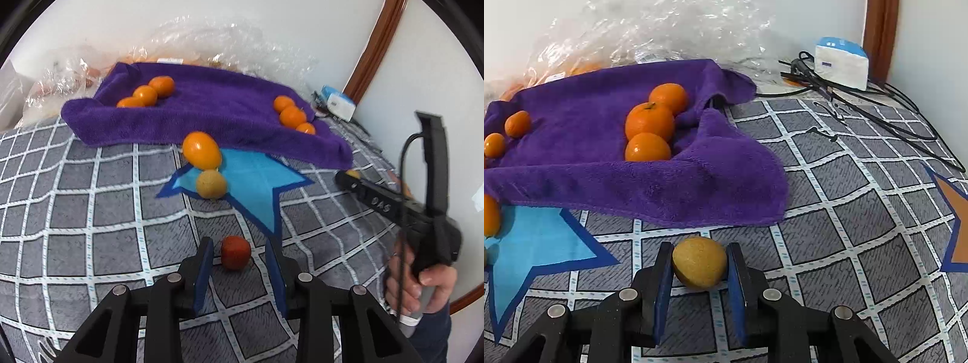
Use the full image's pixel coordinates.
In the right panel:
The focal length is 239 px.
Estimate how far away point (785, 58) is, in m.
0.395
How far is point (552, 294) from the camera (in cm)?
11.7
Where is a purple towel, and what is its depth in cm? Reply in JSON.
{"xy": [603, 174], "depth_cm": 13.7}
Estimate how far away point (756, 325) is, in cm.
6.8
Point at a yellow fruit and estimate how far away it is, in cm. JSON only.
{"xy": [699, 262], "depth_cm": 10.2}
